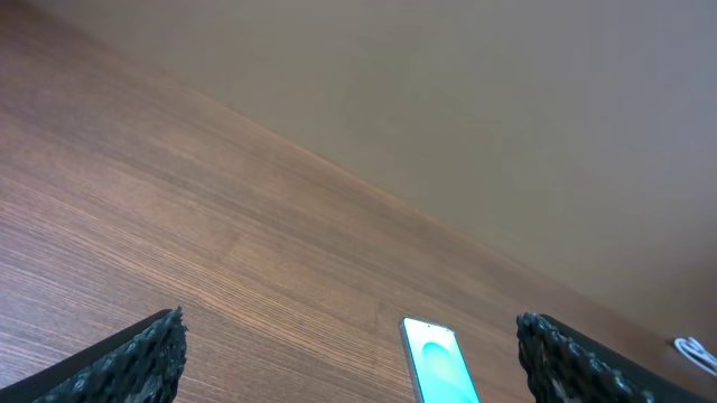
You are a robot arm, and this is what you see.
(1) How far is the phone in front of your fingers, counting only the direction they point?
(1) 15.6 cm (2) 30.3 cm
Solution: (1) 15.6 cm
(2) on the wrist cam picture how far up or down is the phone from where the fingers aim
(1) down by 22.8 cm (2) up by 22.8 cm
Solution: (1) down by 22.8 cm
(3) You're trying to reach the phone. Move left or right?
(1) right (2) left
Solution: (1) right
